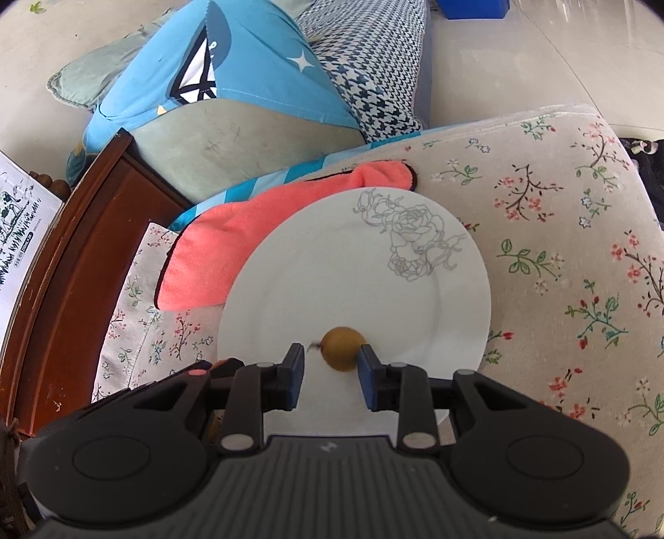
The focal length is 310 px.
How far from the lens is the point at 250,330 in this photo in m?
0.241

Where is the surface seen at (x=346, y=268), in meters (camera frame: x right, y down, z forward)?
(0.014, -0.008, 0.230)

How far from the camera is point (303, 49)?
25.2 cm

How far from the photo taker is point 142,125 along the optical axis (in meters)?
0.342

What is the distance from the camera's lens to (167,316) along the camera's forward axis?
34.4 centimetres

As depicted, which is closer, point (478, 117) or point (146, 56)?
point (146, 56)

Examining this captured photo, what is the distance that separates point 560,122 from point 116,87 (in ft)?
1.725

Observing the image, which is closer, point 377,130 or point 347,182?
point 347,182

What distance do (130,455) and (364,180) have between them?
0.806 ft

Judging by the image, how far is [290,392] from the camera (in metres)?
0.093

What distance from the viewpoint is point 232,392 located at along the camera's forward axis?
7.7cm

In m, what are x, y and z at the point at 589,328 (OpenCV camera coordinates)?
(0.150, 0.029, 0.128)

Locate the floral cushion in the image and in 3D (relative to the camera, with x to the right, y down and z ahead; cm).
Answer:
(560, 232), at (15.5, -3.1, 16.1)

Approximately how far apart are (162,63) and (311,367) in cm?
35.1

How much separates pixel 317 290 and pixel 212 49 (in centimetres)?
26.0

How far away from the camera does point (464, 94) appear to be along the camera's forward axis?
75.8 centimetres

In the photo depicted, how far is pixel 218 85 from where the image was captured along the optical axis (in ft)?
0.882

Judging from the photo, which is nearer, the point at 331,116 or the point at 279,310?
the point at 279,310
